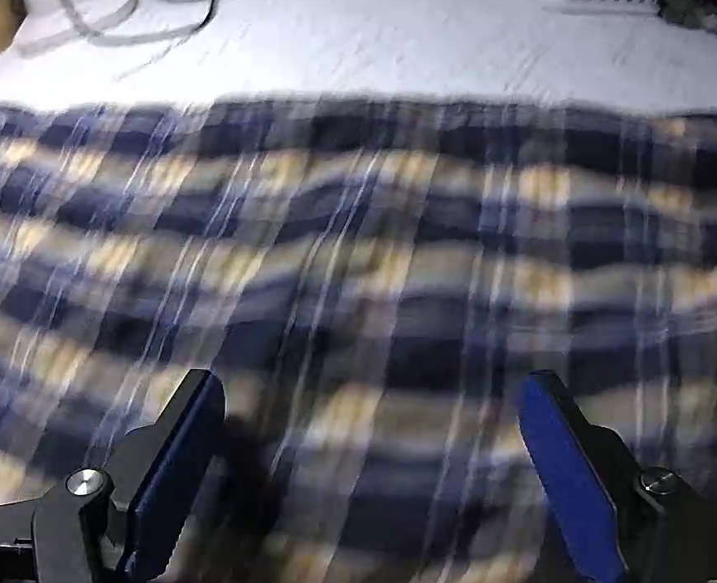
### Which is closest to the camera between the spot at pixel (x=234, y=74) and the spot at pixel (x=288, y=16)?
the spot at pixel (x=234, y=74)

### Would you say the spot at pixel (x=389, y=502) or the spot at pixel (x=35, y=206) is farther from the camera?
the spot at pixel (x=35, y=206)

### In this photo, does the spot at pixel (x=486, y=22) lie less than 40 centimeters from the point the shot was taken from? (yes/no)
yes

